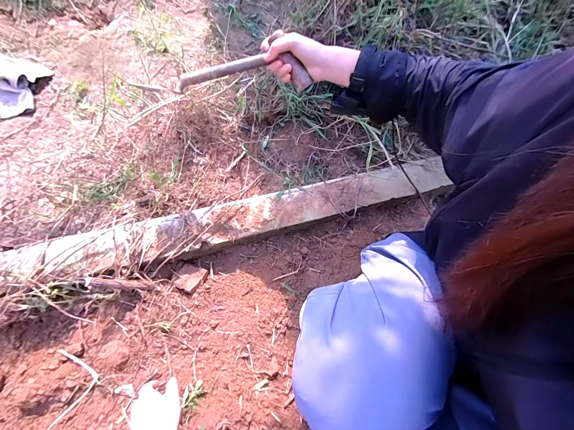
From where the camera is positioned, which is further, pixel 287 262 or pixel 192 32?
pixel 192 32

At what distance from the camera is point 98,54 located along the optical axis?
0.92 meters

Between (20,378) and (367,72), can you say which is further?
(20,378)

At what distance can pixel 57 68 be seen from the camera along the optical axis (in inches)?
34.85

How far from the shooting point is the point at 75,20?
0.99 meters

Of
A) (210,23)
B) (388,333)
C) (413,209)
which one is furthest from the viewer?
(210,23)

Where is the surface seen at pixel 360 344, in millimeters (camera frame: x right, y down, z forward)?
(64, 112, 234)

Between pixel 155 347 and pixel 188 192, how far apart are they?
368 millimetres

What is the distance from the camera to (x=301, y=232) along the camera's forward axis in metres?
0.69

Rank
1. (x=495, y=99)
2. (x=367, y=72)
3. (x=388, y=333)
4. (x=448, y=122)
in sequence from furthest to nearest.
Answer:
(x=367, y=72), (x=448, y=122), (x=495, y=99), (x=388, y=333)

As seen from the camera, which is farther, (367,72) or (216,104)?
(216,104)

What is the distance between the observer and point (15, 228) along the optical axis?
2.091 ft

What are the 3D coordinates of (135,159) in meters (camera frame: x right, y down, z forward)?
(-0.424, -0.156, 0.756)

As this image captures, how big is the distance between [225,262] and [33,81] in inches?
33.69

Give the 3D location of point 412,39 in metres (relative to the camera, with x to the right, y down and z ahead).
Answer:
(0.315, -0.441, 0.678)

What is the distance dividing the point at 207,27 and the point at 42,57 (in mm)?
554

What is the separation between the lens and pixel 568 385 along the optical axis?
0.16 meters

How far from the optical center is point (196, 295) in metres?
0.60

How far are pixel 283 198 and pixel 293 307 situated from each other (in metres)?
0.26

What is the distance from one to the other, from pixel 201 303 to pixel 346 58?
553 mm

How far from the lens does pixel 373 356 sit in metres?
0.23

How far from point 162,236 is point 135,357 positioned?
24.9 centimetres

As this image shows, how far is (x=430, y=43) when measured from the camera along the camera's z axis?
67.6 cm
